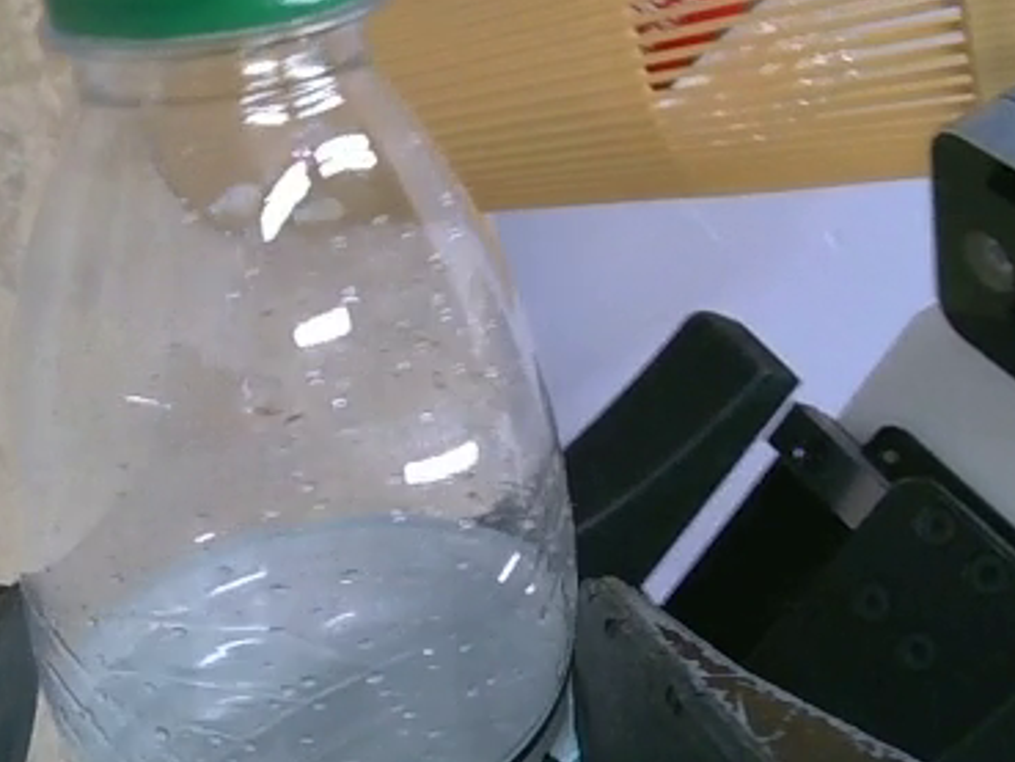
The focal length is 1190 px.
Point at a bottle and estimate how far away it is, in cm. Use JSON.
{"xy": [284, 438], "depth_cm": 11.5}
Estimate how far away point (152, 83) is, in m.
0.11
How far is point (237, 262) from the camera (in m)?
0.11
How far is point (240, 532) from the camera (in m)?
0.12
